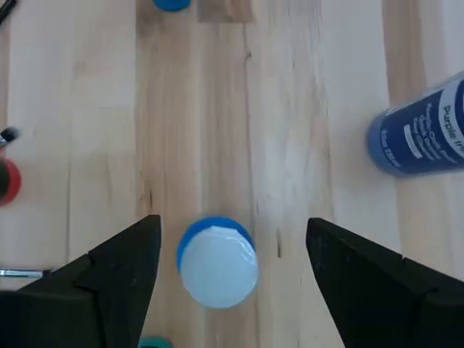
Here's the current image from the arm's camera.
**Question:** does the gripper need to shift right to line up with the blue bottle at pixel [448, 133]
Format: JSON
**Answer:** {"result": true}

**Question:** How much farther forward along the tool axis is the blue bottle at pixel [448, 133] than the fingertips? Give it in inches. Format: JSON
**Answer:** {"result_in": 1.8}

